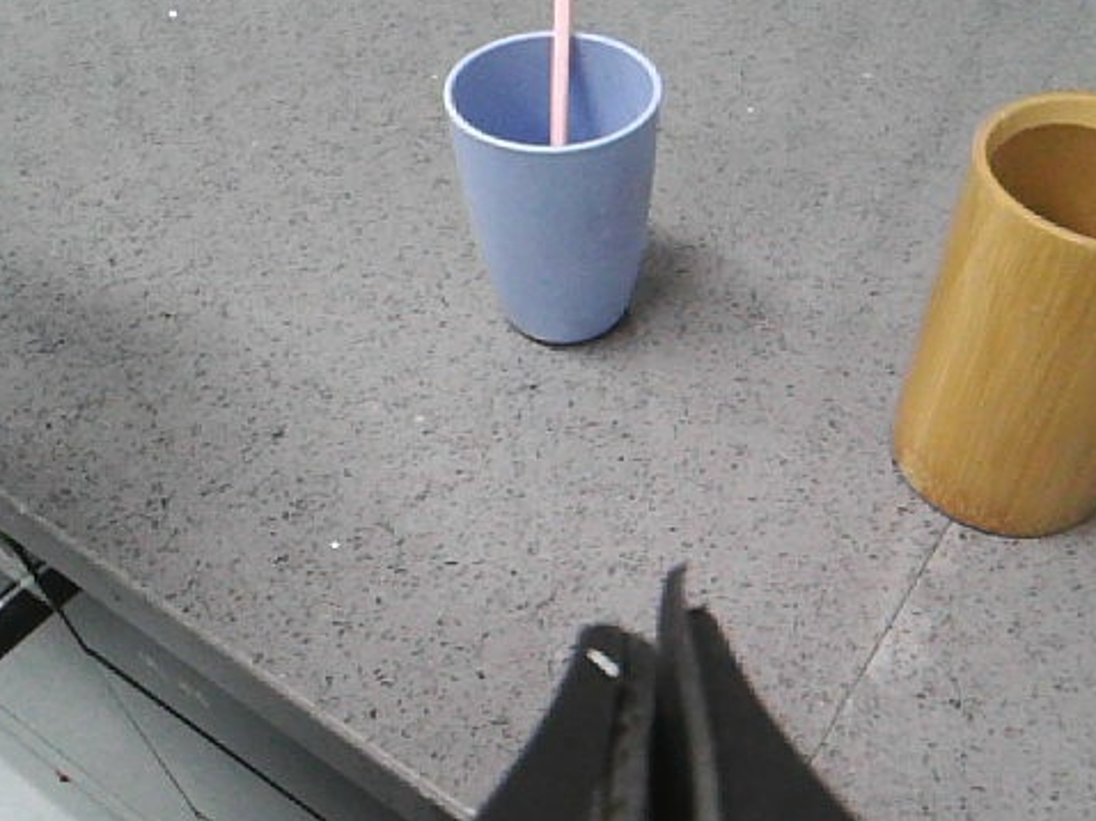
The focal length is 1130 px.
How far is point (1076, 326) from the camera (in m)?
0.330
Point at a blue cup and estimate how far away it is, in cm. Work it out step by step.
Position in the image: (558, 212)
Endpoints: (464, 188), (650, 188)
Span in the image = 650 - 464 = 186 px
True span ≈ 6.8 cm
Depth = focal length * true span / span in the image = 1130 * 6.8 / 186 = 41.3 cm
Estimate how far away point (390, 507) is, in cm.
40.9
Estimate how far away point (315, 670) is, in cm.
36.5
